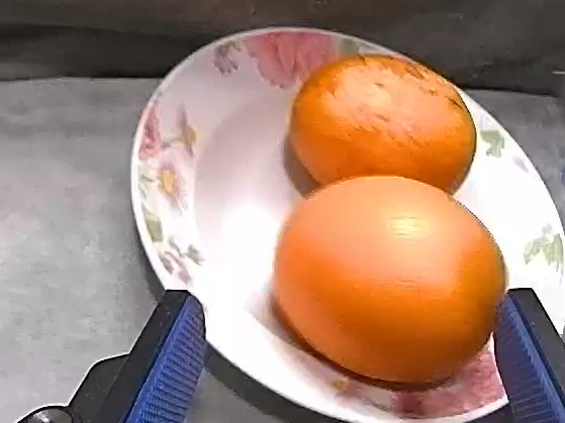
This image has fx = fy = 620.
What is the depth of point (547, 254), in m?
0.250
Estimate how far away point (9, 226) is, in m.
0.188
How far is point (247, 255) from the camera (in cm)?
21.6
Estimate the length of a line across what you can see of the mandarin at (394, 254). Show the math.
Actual size ≈ 6.2 cm
Edge pixels: (360, 374), (415, 180)
Apparent size = √((415 − 360)² + (374 − 180)²) = 202 px
